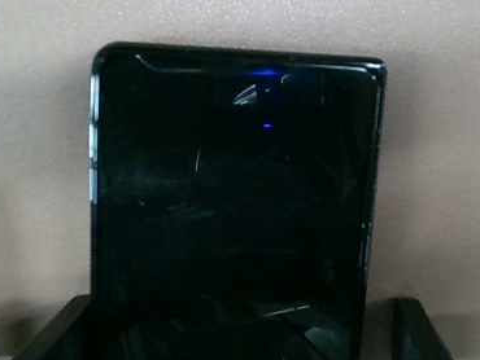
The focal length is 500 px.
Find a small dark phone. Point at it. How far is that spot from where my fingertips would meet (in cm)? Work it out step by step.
Where the fingertips would meet: pixel (246, 309), depth: about 16.4 cm
Small dark phone: pixel (235, 158), depth: about 11.6 cm
Ahead = object depth - fingertip depth = 11.6 - 16.4 = -4.8 cm
Right of the fingertips: about 0.1 cm
Down from the fingertips: about -5.3 cm
Total distance = sqrt(ahead^2 + right^2 + down^2) = sqrt((-4.8)^2 + 0.1^2 + (-5.3)^2) = 7.2 cm
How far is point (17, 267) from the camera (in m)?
0.137
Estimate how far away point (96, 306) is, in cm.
12.3
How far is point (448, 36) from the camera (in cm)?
12.7
